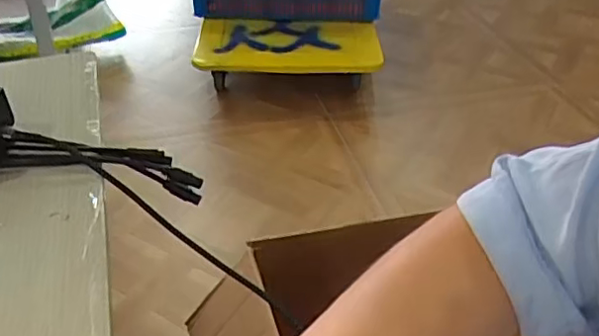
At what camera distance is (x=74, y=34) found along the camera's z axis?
218.5cm

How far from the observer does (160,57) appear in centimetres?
224.4

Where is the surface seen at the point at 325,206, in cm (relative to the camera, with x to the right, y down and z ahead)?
(6.5, 9.6, 156.2)

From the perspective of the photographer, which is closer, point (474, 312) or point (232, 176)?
point (474, 312)

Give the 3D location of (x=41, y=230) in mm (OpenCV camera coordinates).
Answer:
(-179, 44, 413)

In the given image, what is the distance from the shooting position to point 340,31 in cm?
199.3

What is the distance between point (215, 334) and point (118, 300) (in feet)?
1.490

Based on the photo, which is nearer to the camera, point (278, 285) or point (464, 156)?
point (278, 285)

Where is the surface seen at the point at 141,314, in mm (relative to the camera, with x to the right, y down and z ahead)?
(-329, 305, 1258)

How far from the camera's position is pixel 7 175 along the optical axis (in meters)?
0.456

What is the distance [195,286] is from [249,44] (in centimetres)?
88.6

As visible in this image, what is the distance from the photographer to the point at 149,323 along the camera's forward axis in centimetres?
124.6

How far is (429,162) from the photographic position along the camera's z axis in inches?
68.92

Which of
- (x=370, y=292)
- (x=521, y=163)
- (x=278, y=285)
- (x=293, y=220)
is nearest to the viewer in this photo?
(x=370, y=292)

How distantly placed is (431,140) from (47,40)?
129.9 centimetres

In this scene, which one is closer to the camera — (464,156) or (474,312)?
(474,312)

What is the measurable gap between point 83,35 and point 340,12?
90.0 centimetres

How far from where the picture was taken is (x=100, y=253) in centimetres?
40.2

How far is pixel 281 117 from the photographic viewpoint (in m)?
1.840

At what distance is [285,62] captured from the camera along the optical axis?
6.137ft

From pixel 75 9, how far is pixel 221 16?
55.3cm

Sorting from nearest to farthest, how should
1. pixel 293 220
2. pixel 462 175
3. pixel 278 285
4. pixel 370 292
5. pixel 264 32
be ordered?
1. pixel 370 292
2. pixel 278 285
3. pixel 293 220
4. pixel 462 175
5. pixel 264 32

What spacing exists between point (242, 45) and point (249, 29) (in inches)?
4.86
